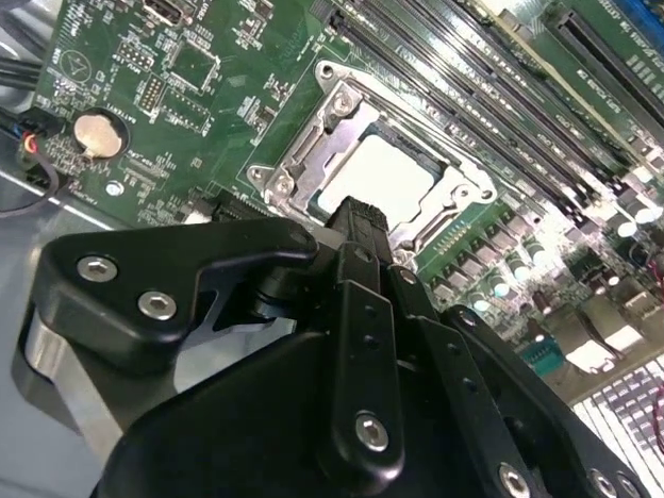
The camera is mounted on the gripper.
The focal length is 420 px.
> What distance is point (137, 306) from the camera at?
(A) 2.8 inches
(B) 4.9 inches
A
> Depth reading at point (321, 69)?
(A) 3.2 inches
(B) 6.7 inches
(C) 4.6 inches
B
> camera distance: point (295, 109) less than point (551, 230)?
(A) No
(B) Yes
B
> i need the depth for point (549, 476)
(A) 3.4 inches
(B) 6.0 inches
A
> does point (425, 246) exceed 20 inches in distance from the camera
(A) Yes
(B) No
B
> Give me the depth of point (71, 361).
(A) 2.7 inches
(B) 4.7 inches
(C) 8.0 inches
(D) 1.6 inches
A
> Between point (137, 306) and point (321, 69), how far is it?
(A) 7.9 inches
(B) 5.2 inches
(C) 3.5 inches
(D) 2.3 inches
B
